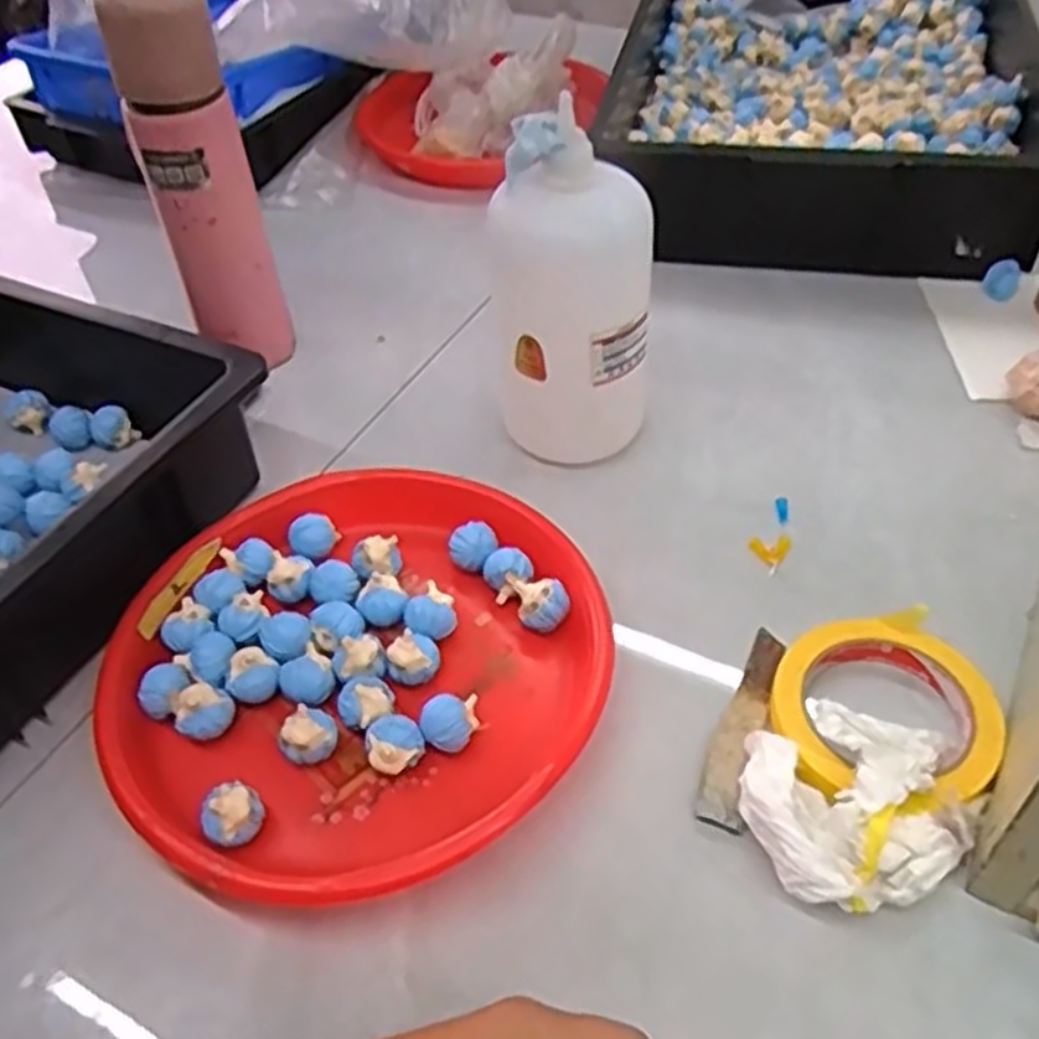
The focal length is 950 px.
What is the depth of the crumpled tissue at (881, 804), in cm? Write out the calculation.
Edges: (739, 805), (982, 805)
True size ≈ 10.9 cm
Apparent size = 982 − 739 = 243 px
Depth = focal length × true size ÷ apparent size = 950 × 10.9 ÷ 243 = 42.6 cm
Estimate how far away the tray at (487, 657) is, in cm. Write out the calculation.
Edges: (97, 679), (612, 679)
True size ≈ 27.0 cm
Apparent size = 612 − 97 = 515 px
Depth = focal length × true size ÷ apparent size = 950 × 27.0 ÷ 515 = 49.8 cm
